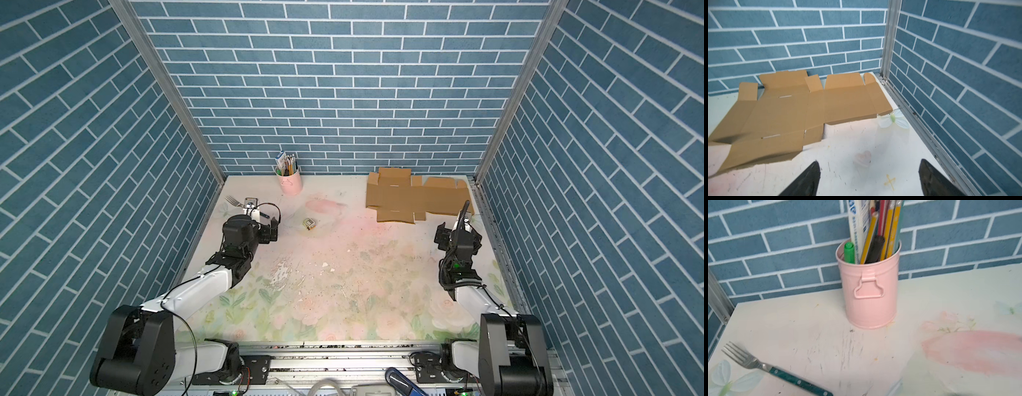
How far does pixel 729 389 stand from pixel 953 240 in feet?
1.57

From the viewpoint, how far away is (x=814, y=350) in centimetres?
35.2

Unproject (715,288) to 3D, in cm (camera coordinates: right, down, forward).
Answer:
(-34.9, -2.4, 45.6)

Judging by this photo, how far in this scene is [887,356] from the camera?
1.094 feet

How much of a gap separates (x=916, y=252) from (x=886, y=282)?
0.16m

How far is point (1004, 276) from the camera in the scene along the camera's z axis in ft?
1.50

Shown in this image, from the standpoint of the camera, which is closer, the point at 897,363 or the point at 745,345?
the point at 897,363

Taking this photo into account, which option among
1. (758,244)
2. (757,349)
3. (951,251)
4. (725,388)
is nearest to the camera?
(725,388)

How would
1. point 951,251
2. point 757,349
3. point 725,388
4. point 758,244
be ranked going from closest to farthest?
point 725,388, point 757,349, point 758,244, point 951,251

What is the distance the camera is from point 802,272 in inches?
18.64

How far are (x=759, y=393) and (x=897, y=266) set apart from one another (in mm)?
282

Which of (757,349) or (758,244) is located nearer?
(757,349)

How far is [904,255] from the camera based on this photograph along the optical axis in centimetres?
47.0

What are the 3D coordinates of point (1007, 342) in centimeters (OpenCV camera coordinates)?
(20.4, 6.5, 34.1)

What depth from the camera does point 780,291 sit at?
0.49 meters

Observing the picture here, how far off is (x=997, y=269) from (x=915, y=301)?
17.4cm

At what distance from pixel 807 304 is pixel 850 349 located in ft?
0.52

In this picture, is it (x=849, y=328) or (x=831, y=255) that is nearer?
(x=849, y=328)

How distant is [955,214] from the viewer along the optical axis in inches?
17.08

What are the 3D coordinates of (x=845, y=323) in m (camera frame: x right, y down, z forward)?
(-0.039, 0.047, 0.397)

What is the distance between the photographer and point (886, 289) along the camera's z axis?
34.4 centimetres

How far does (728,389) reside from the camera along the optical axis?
0.30m

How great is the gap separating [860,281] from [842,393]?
15.4 cm
